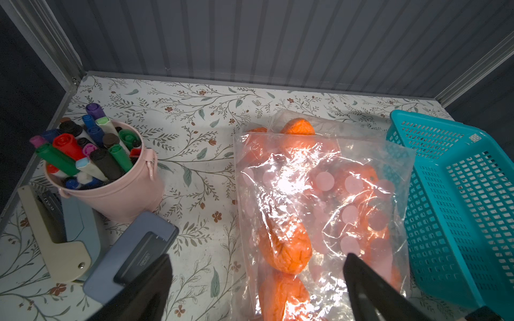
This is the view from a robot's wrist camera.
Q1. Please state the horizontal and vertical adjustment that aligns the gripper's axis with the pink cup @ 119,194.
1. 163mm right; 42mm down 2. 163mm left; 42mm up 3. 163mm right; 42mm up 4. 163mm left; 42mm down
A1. 4

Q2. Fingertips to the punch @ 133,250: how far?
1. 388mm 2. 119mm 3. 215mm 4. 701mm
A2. 3

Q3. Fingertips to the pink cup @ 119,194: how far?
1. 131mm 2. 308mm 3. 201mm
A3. 3

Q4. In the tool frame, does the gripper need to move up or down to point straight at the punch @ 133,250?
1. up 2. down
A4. 2

